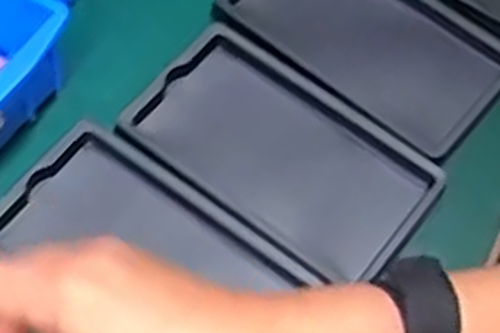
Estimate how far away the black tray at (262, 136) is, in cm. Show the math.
Opposite edges: (168, 67), (405, 244)
True size ≈ 16.3 cm
Size in pixels = √((405 − 168)² + (244 − 67)²) = 296 px
Focal length ≈ 970 px
Distance = focal length × true size / size in pixels = 970 × 16.3 / 296 = 53.4 cm
